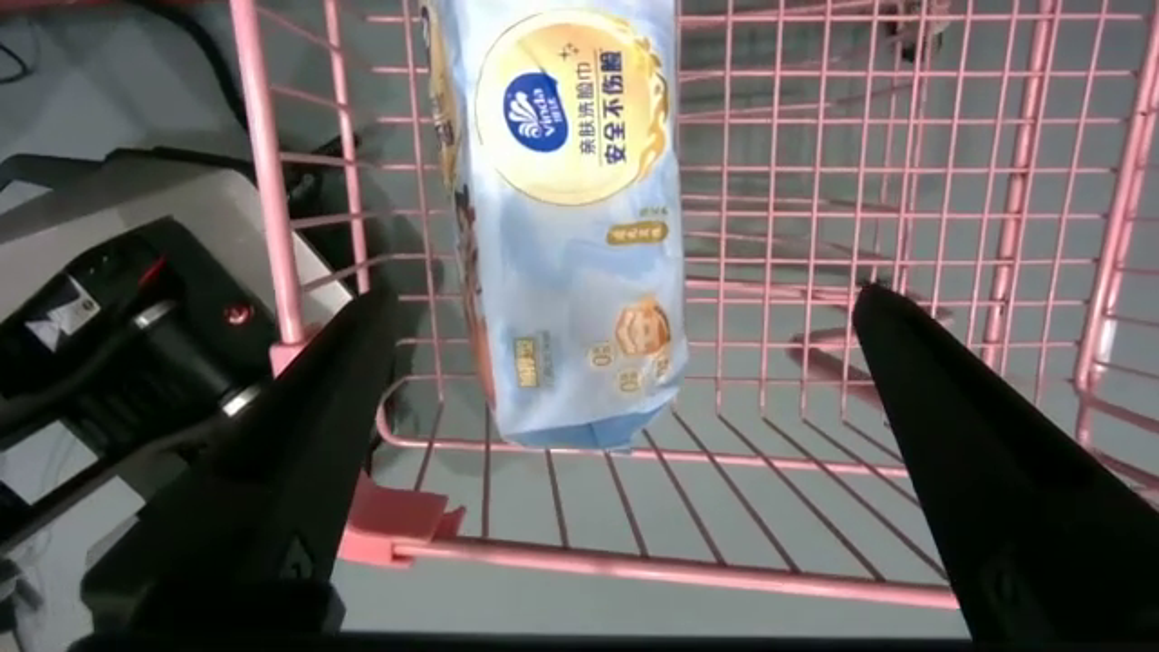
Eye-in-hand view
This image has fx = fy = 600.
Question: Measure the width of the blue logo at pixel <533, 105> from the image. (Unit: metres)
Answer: 0.017 meters

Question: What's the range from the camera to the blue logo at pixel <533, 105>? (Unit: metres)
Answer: 0.189 meters

